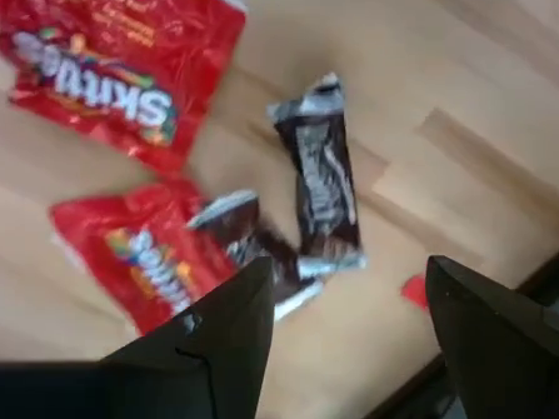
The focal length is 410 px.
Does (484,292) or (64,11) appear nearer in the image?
(484,292)

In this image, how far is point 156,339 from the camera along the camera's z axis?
0.065 m

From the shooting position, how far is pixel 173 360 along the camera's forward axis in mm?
58

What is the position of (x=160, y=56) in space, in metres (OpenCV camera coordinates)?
(-0.041, -0.053, 0.145)

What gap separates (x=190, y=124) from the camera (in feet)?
0.523

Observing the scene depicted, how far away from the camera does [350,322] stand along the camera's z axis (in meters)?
0.211

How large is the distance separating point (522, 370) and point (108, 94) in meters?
0.151

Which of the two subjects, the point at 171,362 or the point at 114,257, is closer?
the point at 171,362

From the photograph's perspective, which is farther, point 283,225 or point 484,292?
point 283,225

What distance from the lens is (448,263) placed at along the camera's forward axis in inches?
3.86

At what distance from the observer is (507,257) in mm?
181

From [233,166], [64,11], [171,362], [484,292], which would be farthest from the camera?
[233,166]

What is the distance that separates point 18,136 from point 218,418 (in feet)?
0.529

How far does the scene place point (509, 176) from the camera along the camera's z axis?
16.2cm

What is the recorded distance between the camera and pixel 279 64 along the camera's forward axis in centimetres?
15.0

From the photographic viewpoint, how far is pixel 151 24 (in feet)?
0.462

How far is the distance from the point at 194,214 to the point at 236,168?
28 mm

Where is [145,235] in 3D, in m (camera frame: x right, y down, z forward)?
(-0.059, 0.012, 0.188)

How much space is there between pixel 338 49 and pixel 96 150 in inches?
4.19

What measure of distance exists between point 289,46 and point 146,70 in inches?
2.00

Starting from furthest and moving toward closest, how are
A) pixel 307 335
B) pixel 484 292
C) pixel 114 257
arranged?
pixel 307 335 → pixel 114 257 → pixel 484 292

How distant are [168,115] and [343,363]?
0.161 meters

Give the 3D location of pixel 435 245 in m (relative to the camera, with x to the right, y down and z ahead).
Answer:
(0.073, 0.017, 0.182)
